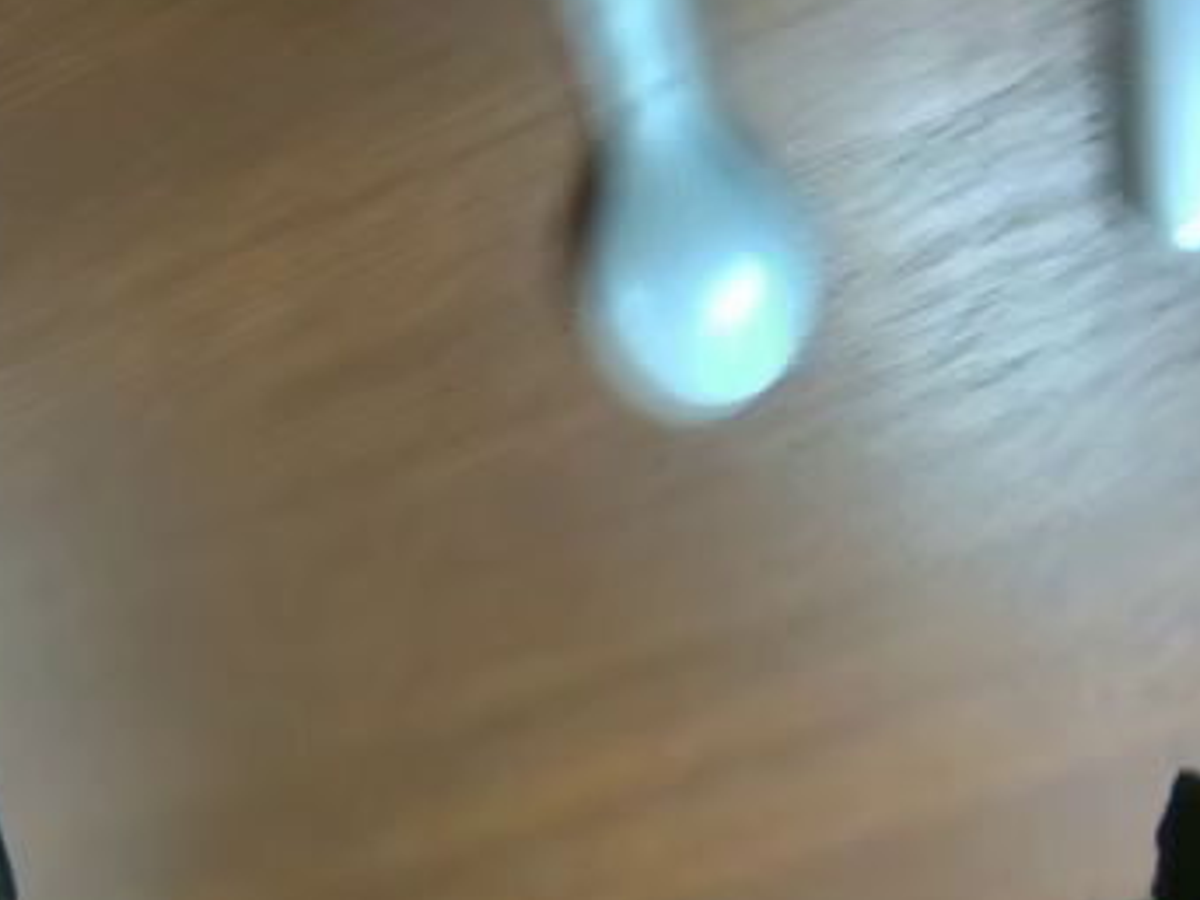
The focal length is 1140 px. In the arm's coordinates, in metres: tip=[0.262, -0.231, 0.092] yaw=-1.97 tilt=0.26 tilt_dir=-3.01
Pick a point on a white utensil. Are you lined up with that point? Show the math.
White utensil: at (697, 278)
Going straight down, the gripper lands at: (470, 259)
Error right in the picture ≈ 0.034 m
Error up in the picture ≈ -0.001 m
Picture right, in the arm's axes = (cos(yaw), sin(yaw)) = (cos(-1.97), sin(-1.97)) = (-0.389, -0.921)
Picture up, in the arm's axes = (-sin(yaw), cos(yaw)) = (0.921, -0.389)
Move = error right × picture right + error up × picture up = 0.034 × (-0.389, -0.921) + (-0.001) × (0.921, -0.389) = (-0.014, -0.031) m
Target = tip + move = (0.262, -0.231) + (-0.014, -0.031) = (0.248, -0.262) m
Length of the move = √((-0.014)² + (-0.031)²) = 0.034 m
Lined up (within 0.02 m)? 0.034 ≥ 0.02, so no
